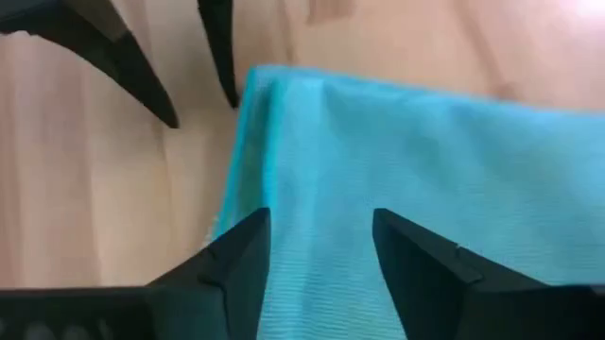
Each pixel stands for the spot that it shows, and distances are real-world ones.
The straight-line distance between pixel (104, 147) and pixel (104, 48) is 0.07 m.
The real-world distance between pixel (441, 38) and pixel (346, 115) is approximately 0.07 m.
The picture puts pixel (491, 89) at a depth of 0.17 m.
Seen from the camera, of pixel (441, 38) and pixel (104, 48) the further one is pixel (441, 38).
